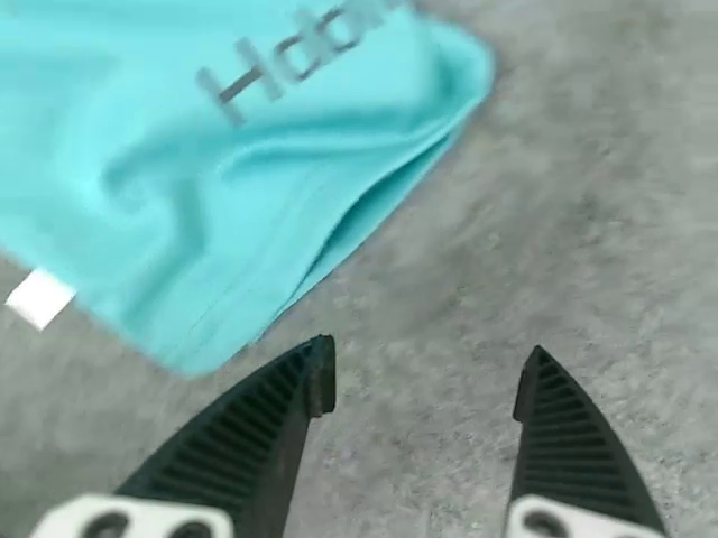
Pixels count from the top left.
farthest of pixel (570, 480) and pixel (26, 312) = pixel (26, 312)
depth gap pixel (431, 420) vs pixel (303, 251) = 3 cm
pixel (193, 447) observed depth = 9 cm
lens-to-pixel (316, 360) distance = 12 cm
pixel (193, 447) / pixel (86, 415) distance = 13 cm
